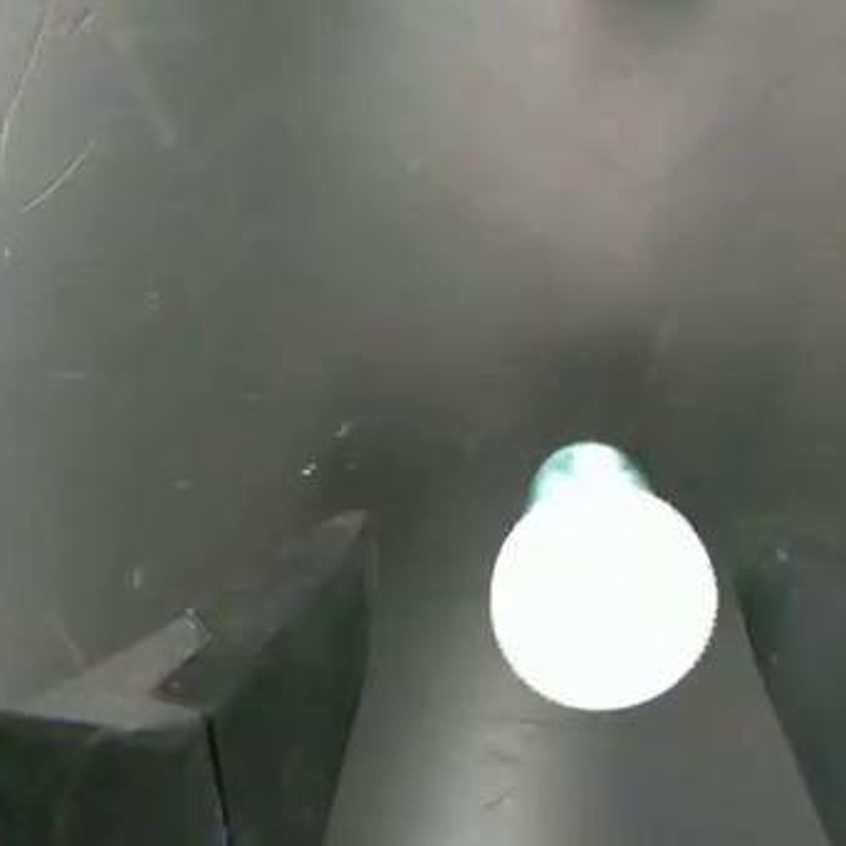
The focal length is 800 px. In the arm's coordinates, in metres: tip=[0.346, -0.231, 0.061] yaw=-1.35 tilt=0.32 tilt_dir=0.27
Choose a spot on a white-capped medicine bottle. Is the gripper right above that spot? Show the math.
White-capped medicine bottle: pixel (602, 604)
Going straight down, the gripper lands at: (560, 547)
Gap right in the image ≈ 0.002 m
Gap up in the image ≈ -0.003 m
Image right, in the arm's axes = (cos(yaw), sin(yaw)) = (cos(-1.35), sin(-1.35)) = (0.219, -0.976)
Image up, in the arm's axes = (-sin(yaw), cos(yaw)) = (0.976, 0.219)
Move = gap right × image right + gap up × image up = 0.002 × (0.219, -0.976) + (-0.003) × (0.976, 0.219) = (-0.002, -0.003) m
New position = tip + move = (0.346, -0.231) + (-0.002, -0.003) = (0.344, -0.234) m
Length of the move = √((-0.002)² + (-0.003)²) = 0.004 m
Lined up (within 0.02 m)? 0.004 < 0.02, so yes
